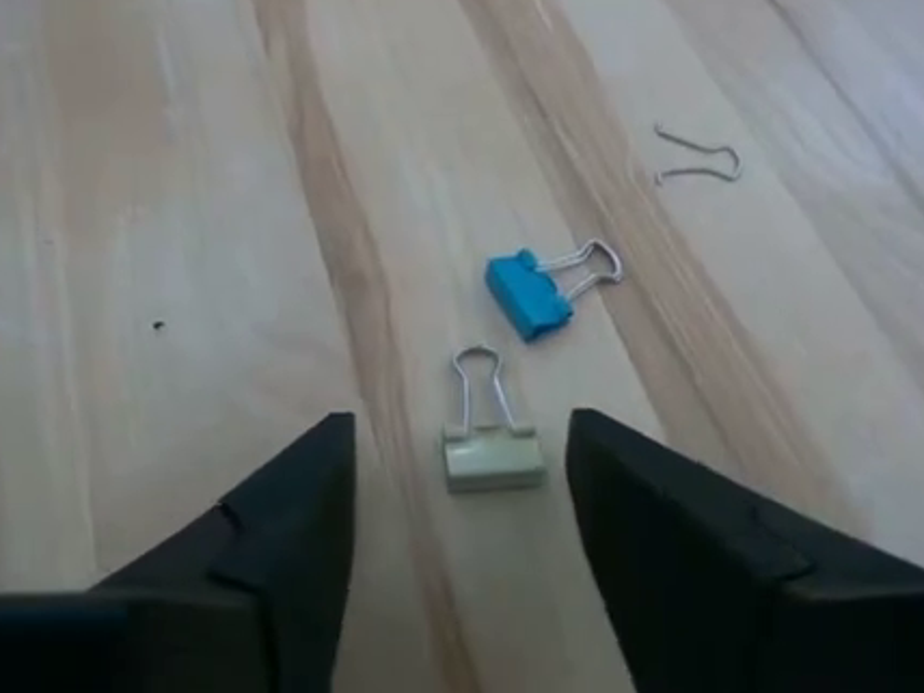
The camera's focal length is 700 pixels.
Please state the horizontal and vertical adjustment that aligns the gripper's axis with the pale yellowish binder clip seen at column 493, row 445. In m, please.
Right 0.005 m and down 0.000 m
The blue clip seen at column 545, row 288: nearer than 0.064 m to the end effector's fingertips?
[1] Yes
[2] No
[1] Yes
